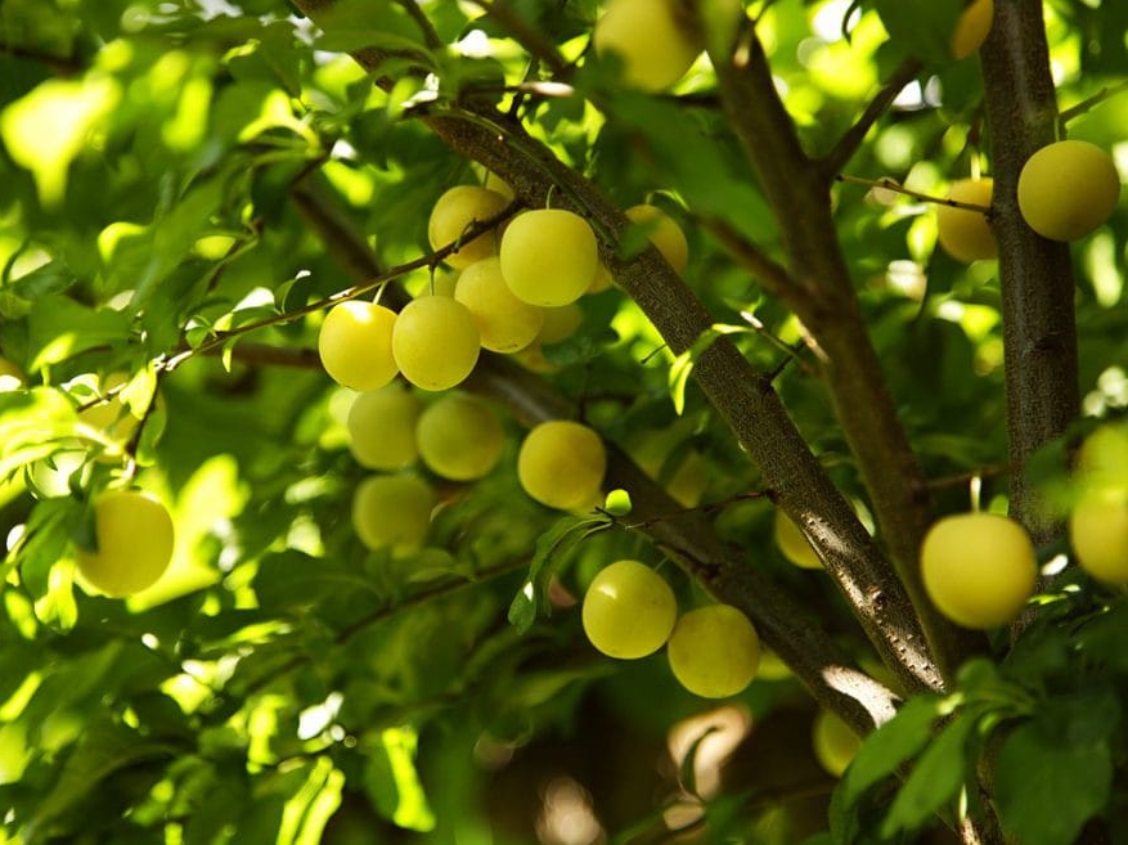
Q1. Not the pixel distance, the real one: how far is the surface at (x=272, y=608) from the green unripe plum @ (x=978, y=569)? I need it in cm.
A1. 31.3

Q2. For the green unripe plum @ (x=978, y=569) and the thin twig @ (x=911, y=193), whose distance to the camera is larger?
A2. thin twig

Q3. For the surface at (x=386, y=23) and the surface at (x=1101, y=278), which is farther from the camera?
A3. surface at (x=1101, y=278)

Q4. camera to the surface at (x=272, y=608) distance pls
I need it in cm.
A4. 74.4

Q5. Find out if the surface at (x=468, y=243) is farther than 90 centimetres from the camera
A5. No

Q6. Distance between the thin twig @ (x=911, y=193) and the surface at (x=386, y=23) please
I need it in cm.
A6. 15.5

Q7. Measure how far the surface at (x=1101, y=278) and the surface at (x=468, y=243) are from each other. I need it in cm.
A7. 27.6

